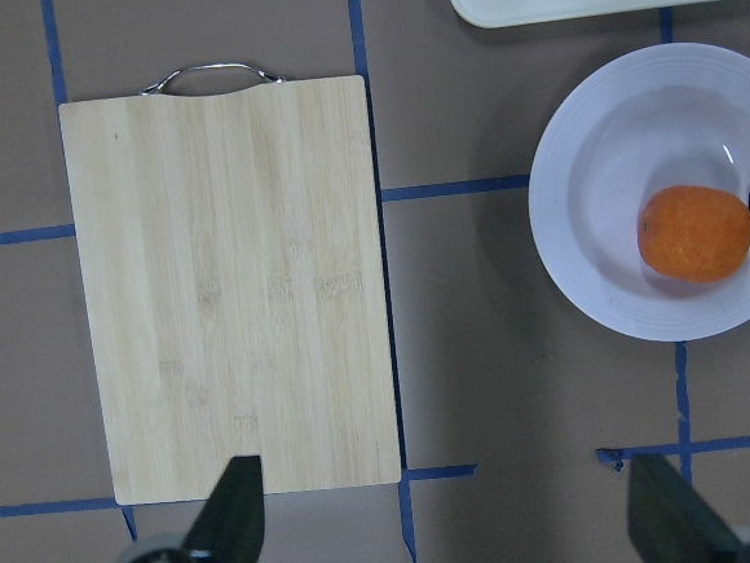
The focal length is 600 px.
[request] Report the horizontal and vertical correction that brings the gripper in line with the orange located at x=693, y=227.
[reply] right 196 millimeters, then up 47 millimeters
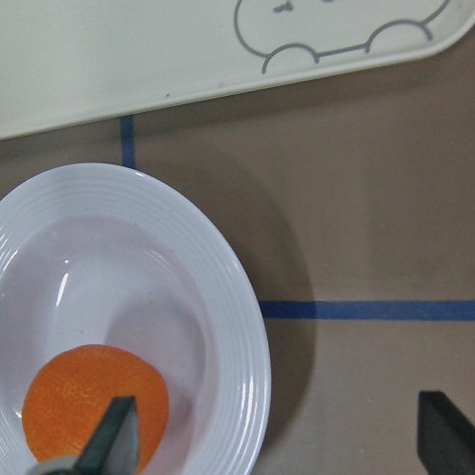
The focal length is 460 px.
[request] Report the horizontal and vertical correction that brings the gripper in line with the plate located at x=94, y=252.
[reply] left 103 millimeters, then up 34 millimeters
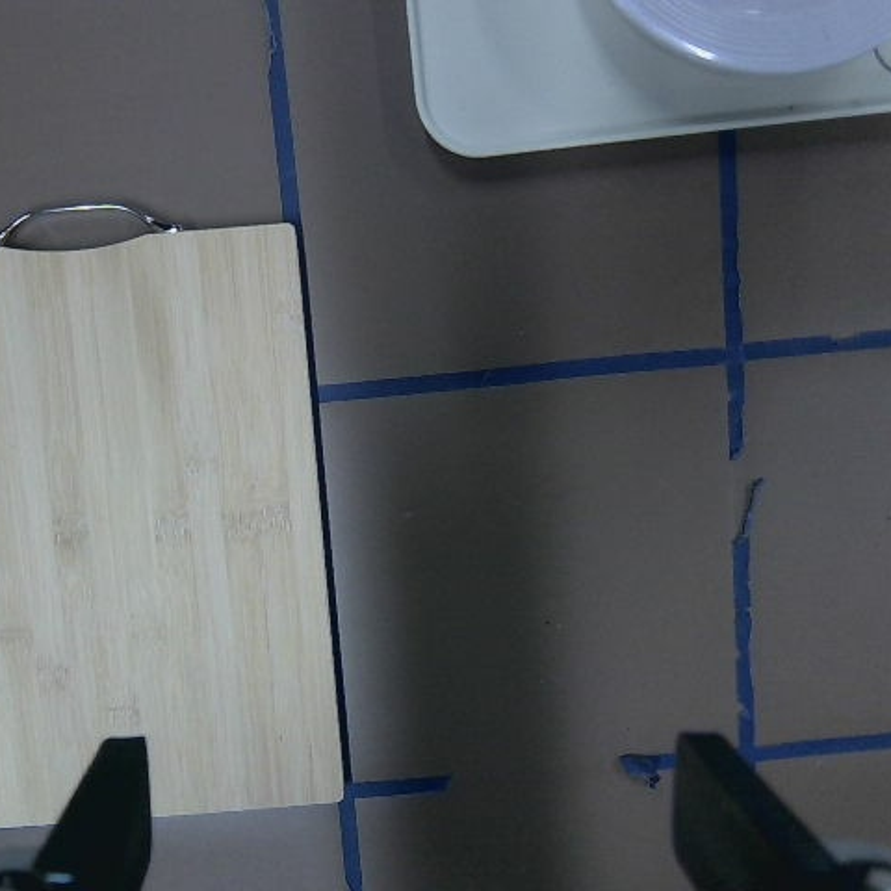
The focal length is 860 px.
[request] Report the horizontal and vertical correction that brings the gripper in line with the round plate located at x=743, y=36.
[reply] right 195 millimeters, then up 237 millimeters
